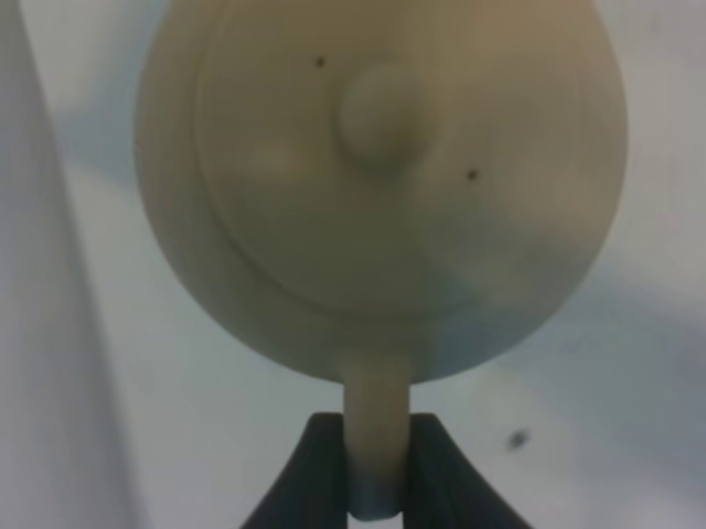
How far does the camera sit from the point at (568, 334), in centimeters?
27.5 cm.
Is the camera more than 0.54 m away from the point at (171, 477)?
No.
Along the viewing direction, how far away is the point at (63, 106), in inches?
11.4 in.
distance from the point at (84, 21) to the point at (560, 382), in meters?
0.244 m.
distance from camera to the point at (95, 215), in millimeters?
307 mm.
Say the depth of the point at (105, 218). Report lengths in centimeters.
30.5 cm.
